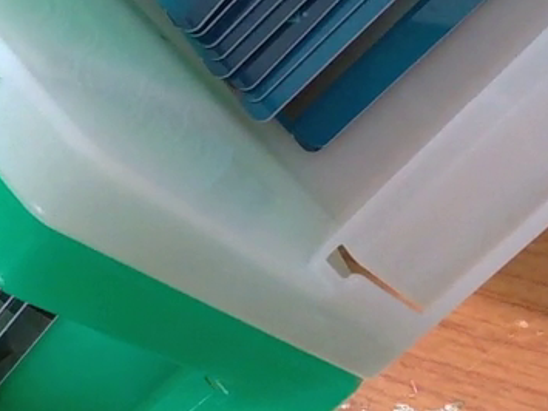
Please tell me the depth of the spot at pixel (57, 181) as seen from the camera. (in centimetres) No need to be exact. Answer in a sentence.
The camera is separated from the spot at pixel (57, 181) by 6 cm.
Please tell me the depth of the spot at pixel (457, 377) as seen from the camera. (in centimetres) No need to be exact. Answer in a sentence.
The camera is separated from the spot at pixel (457, 377) by 13 cm.
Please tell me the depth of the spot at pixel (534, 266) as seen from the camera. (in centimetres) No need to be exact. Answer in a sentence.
The camera is separated from the spot at pixel (534, 266) by 12 cm.
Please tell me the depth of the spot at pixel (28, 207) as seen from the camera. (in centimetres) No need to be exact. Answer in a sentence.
The camera is separated from the spot at pixel (28, 207) by 6 cm.
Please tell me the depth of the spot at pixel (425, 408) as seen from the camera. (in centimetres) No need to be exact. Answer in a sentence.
The camera is separated from the spot at pixel (425, 408) by 13 cm.
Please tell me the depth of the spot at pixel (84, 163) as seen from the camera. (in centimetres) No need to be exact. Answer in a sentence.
The camera is separated from the spot at pixel (84, 163) by 6 cm.
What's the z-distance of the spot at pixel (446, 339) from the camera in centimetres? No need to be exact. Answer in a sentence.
The spot at pixel (446, 339) appears at a camera distance of 13 cm.
